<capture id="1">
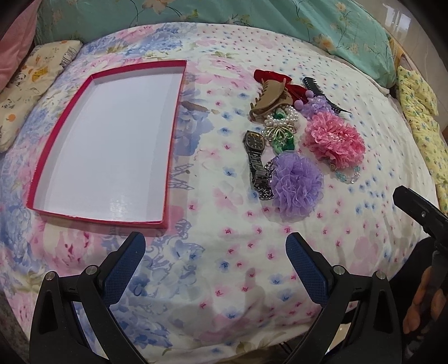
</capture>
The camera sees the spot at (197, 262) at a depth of 15.5 cm.
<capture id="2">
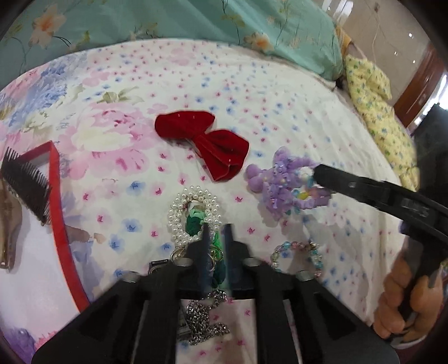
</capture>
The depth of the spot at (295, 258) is 16.0 cm.
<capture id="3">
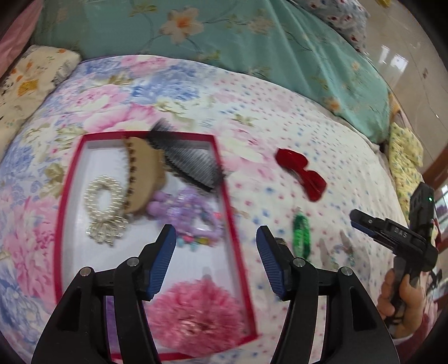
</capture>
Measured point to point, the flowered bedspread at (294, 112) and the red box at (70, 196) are 55.7 cm apart.
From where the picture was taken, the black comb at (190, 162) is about 23.9 cm away.
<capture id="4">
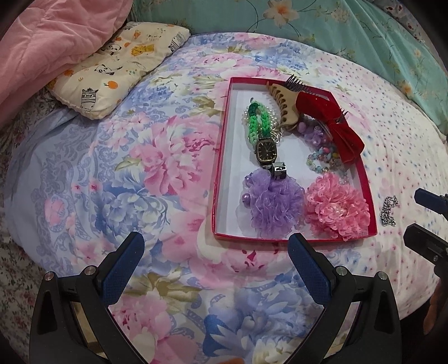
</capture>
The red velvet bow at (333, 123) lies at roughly 19.8 cm from the camera.
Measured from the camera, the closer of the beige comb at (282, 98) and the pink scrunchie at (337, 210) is the pink scrunchie.
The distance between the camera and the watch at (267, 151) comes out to 21.5 cm.
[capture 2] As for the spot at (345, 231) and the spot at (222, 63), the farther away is the spot at (222, 63).
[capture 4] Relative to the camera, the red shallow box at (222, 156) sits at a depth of 21.1 cm.
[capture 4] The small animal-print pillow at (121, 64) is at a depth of 32.4 cm.
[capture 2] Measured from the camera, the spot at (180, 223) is 16.6 cm away.
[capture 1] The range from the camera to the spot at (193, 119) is 23.0 cm.
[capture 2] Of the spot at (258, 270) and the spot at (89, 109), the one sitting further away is the spot at (89, 109).
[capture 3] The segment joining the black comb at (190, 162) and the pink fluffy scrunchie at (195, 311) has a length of 18.6 cm.
